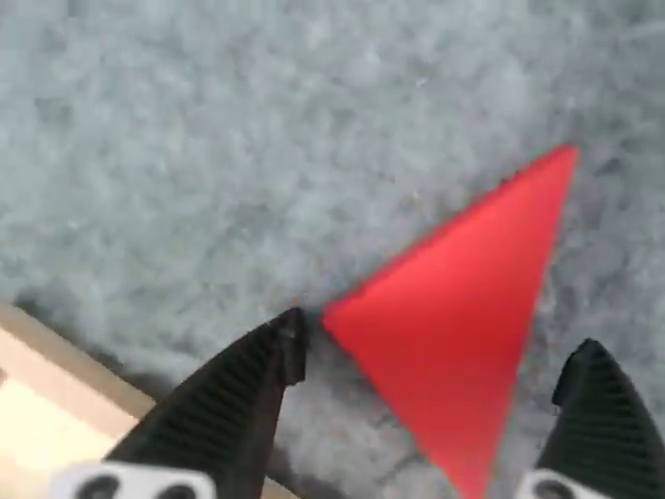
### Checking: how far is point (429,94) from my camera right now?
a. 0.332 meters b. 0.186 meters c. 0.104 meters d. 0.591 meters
c

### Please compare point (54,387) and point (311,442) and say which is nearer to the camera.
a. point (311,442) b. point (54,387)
b

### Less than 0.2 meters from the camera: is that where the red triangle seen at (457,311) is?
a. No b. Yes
b

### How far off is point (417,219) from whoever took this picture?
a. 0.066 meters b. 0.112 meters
b

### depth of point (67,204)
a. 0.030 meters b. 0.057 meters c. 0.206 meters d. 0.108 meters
d

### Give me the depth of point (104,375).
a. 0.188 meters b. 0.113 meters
b

